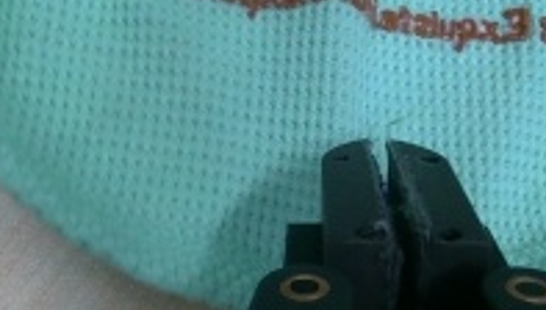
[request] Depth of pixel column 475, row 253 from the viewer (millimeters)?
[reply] 70 mm.
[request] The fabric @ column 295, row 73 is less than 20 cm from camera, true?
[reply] Yep.
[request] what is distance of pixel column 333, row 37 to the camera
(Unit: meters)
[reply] 0.100 m.
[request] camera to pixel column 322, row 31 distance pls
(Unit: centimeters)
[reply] 10.0 cm.
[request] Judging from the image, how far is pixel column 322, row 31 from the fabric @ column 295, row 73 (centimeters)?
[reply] 0.8 cm.
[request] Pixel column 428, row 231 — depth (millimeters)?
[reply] 72 mm.
